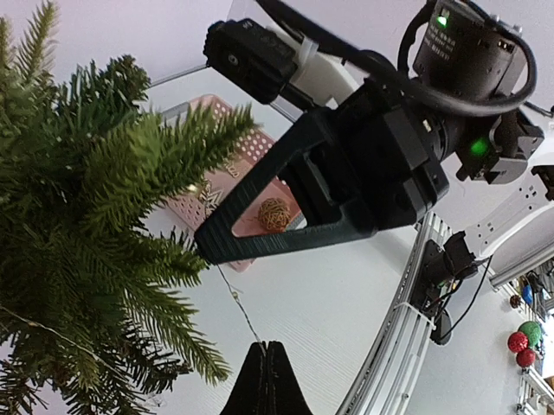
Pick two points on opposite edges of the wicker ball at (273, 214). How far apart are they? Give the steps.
Actual size ≈ 5.3 cm
Endpoints: (258, 214), (290, 214)
Apparent size = 290 - 258 = 32 px
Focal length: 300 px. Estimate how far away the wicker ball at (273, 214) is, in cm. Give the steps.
Depth = focal length × actual size / apparent size = 300 × 5.3 / 32 = 49.7 cm
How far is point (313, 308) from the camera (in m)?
0.46
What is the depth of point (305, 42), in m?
0.14
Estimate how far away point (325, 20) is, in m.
0.57
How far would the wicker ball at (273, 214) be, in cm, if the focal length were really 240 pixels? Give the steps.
Depth = focal length × actual size / apparent size = 240 × 5.3 / 32 = 39.8 cm
